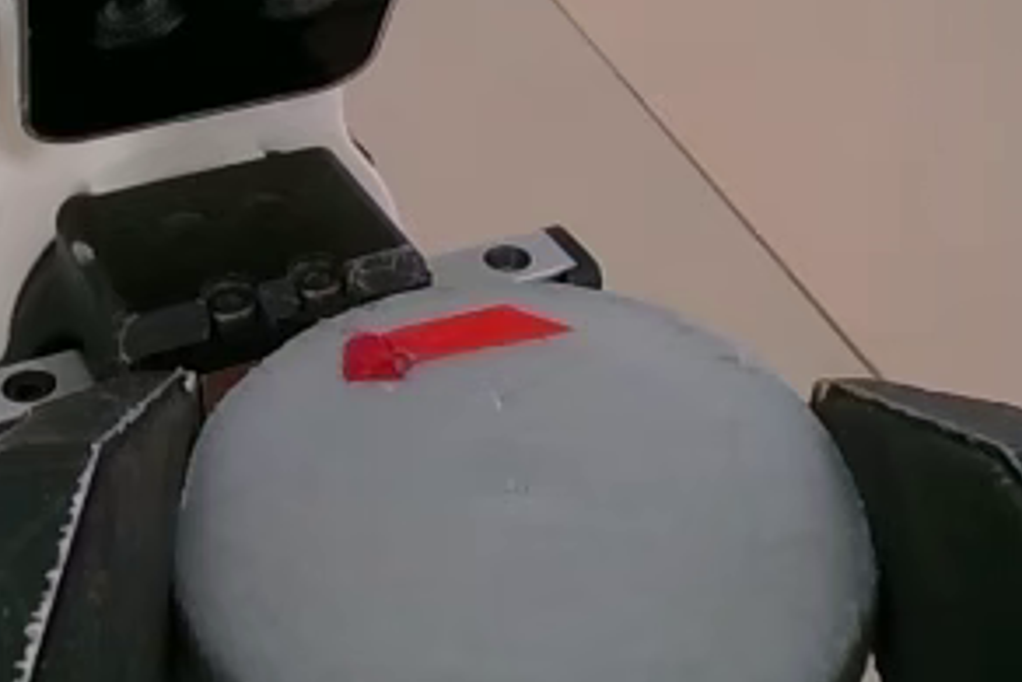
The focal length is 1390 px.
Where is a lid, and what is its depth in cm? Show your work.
Position in the image: (519, 540)
Edge pixels: (180, 591), (873, 591)
Span in pixels = 873 - 180 = 693 px
Real span ≈ 4.5 cm
Distance from the camera = focal length · real span / span in pixels = 1390 · 4.5 / 693 = 9.0 cm
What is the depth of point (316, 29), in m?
0.154
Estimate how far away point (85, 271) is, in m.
0.155
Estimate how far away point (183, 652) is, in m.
0.090
